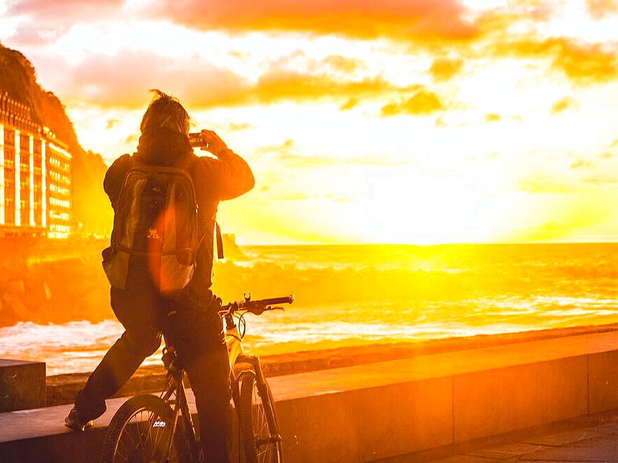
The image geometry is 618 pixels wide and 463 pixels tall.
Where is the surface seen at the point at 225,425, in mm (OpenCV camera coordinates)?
(-321, 748, 3753)

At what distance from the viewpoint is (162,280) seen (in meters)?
3.48

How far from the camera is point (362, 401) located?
5.60m

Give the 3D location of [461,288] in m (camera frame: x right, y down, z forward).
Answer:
(11.69, 4.36, 74.81)

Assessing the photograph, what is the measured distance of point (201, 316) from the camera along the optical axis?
11.9 feet

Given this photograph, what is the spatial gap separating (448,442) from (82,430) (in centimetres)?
277

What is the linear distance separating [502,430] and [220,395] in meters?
3.29

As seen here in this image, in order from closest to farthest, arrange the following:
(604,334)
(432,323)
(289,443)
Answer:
(289,443)
(604,334)
(432,323)

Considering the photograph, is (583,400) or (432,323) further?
(432,323)

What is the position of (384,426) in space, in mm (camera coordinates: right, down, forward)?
(440, 1145, 5735)

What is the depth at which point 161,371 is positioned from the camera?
358 inches

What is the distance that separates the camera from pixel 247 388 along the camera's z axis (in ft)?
13.4

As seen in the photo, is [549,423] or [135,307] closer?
[135,307]

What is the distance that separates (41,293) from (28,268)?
22.1 ft

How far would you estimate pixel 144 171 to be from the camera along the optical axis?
3.58 meters

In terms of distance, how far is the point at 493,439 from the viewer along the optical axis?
21.2 ft

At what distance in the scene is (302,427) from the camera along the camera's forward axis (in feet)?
17.3

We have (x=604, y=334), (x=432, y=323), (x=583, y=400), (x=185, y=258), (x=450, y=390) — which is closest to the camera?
(x=185, y=258)

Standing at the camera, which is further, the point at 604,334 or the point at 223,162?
the point at 604,334

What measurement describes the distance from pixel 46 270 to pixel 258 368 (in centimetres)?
7265

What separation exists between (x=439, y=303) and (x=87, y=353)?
28653 mm

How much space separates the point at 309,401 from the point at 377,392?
22.6 inches

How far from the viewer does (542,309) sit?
47.1 m
